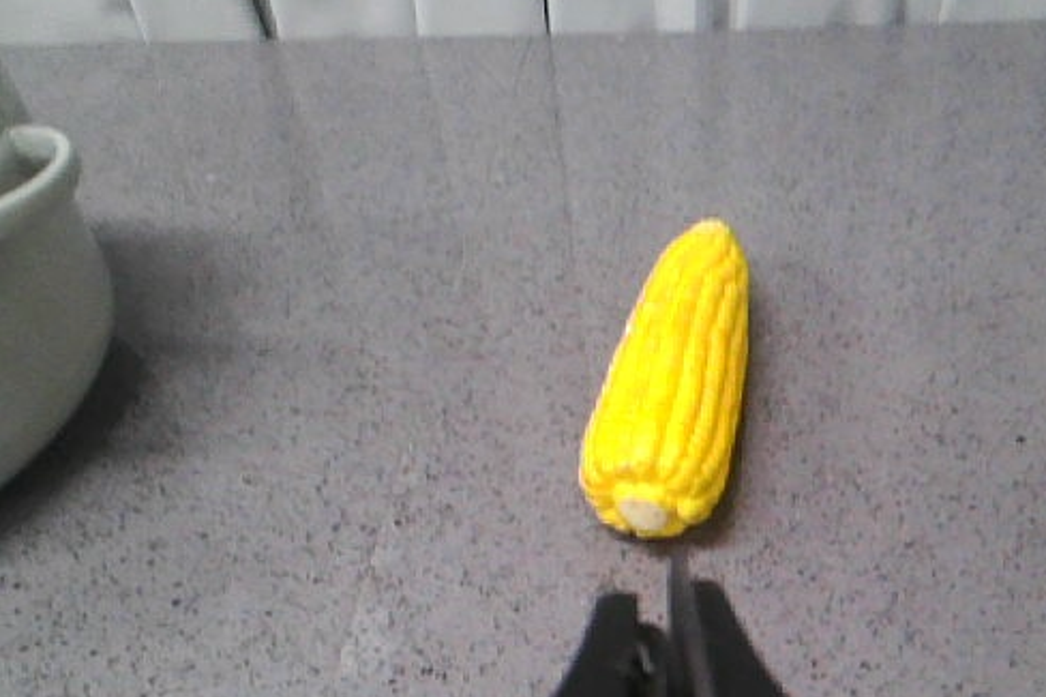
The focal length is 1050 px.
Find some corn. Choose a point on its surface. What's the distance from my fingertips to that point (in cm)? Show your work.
Where the fingertips would meet: pixel (669, 670), depth ≈ 11.7 cm
Corn: pixel (665, 417), depth ≈ 35.6 cm
Forward = object depth − fingertip depth = 35.6 − 11.7 = 23.9 cm
Right of the fingertips ≈ 0.5 cm
Down from the fingertips ≈ -2.0 cm
Distance = √(forward² + right² + down²) = √(23.9² + 0.5² + (-2.0)²) = 24.0 cm
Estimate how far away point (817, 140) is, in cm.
59.7
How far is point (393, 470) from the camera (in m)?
0.405
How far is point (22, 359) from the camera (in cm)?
37.4
